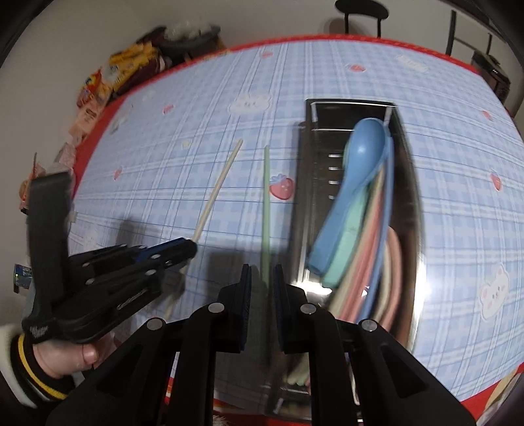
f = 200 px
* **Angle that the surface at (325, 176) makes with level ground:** 2 degrees
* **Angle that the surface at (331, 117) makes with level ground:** 90 degrees
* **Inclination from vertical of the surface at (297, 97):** 90 degrees
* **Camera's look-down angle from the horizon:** 64 degrees
